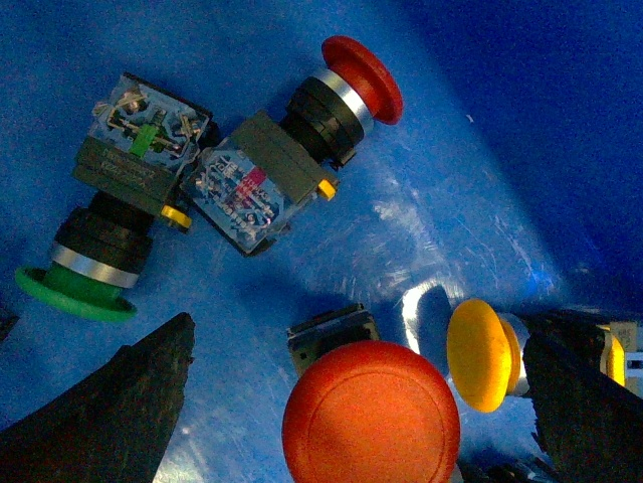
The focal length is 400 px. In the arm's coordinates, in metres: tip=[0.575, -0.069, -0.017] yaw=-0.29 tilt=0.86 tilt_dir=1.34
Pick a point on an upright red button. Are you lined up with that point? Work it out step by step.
Upright red button: at (372, 418)
Spot straight below the gripper: (353, 343)
Error right in the image ≈ 0.003 m
Error up in the image ≈ -0.019 m
Image right, in the arm's axes = (cos(yaw), sin(yaw)) = (cos(-0.29), sin(-0.29)) = (0.958, -0.286)
Image up, in the arm's axes = (-sin(yaw), cos(yaw)) = (0.286, 0.958)
Move = error right × image right + error up × image up = 0.003 × (0.958, -0.286) + (-0.019) × (0.286, 0.958) = (-0.003, -0.019) m
New position = tip + move = (0.575, -0.069) + (-0.003, -0.019) = (0.572, -0.088) m
Distance to move = √((-0.003)² + (-0.019)²) = 0.019 m
Lined up (within 0.02 m)? 0.019 < 0.02, so yes
